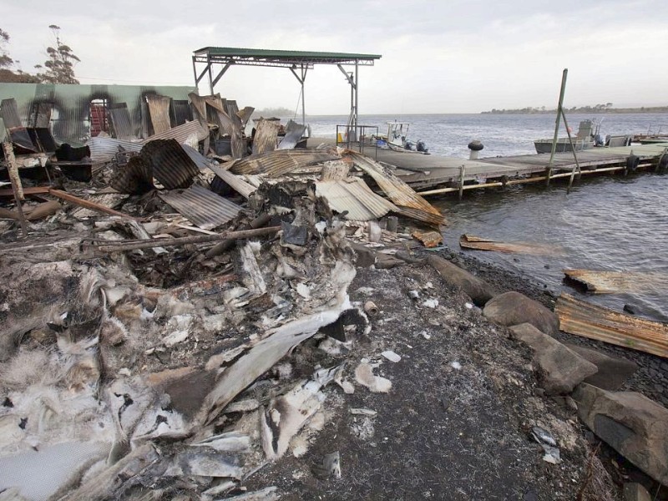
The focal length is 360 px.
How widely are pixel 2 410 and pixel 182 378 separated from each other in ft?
4.22

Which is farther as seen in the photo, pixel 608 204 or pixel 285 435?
pixel 608 204

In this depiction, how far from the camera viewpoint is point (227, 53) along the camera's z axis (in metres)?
14.5

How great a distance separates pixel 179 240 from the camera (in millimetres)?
4309

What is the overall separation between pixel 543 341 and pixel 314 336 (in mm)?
2869

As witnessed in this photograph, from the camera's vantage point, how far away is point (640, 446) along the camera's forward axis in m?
3.28

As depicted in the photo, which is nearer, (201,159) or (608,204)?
(201,159)

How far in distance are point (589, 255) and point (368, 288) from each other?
8441 mm

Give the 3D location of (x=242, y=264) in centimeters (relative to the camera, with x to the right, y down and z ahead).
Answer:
(-112, 17, 433)

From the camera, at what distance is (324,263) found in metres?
4.80

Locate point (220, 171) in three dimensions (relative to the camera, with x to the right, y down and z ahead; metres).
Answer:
(-2.69, -1.88, 8.45)

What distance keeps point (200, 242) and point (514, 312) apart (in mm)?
4549

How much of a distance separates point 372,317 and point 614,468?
2847 mm

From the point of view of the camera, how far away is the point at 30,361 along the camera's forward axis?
9.82ft

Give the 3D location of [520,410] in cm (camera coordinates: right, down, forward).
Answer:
(187, 160, 356)

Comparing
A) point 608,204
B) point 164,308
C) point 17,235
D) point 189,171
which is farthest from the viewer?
point 608,204

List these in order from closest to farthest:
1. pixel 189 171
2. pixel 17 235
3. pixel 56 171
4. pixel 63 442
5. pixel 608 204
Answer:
1. pixel 63 442
2. pixel 17 235
3. pixel 189 171
4. pixel 56 171
5. pixel 608 204

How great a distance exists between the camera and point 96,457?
2658mm

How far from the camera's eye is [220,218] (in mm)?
6637

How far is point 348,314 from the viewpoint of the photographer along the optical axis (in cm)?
441

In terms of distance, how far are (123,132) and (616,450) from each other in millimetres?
16448

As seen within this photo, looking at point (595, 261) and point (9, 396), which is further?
point (595, 261)

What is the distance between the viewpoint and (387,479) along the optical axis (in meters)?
2.82
